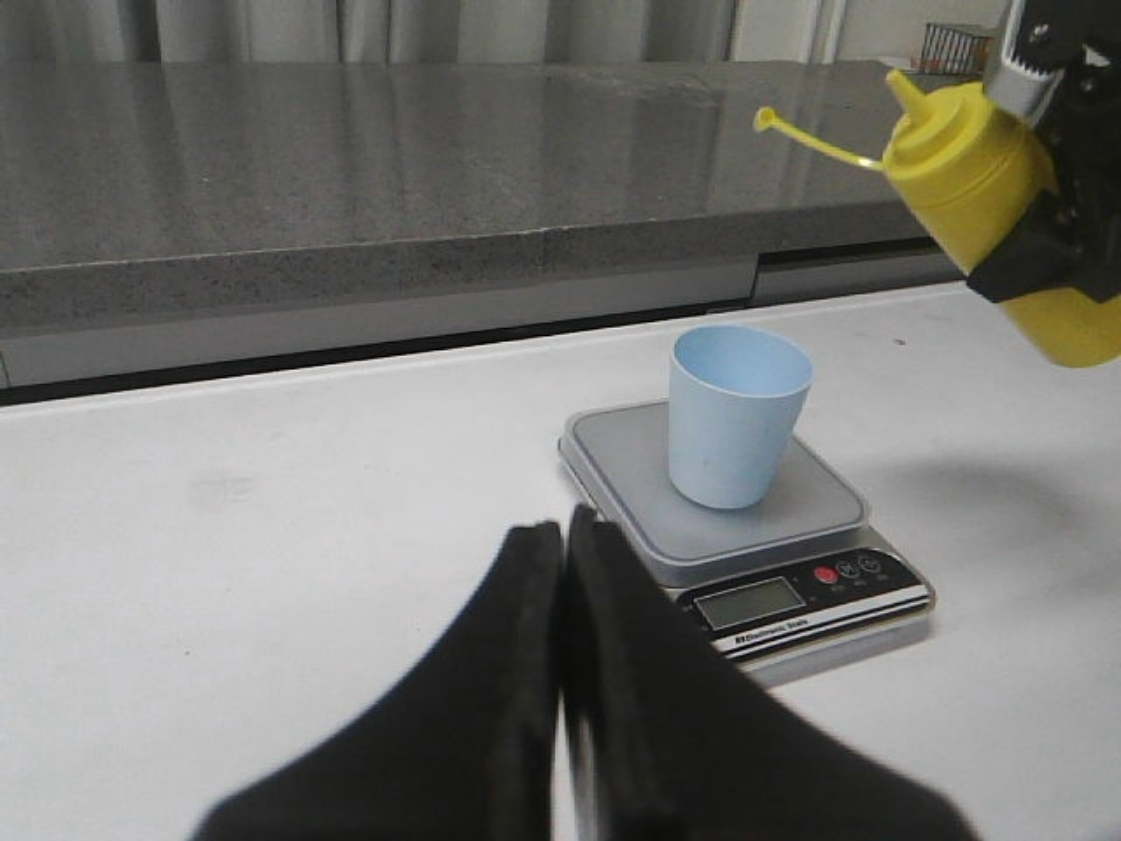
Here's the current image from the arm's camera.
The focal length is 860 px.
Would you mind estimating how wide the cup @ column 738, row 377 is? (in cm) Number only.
6.4
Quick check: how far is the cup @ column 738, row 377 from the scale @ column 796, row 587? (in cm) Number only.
12.0
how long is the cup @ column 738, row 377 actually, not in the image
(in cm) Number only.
10.1
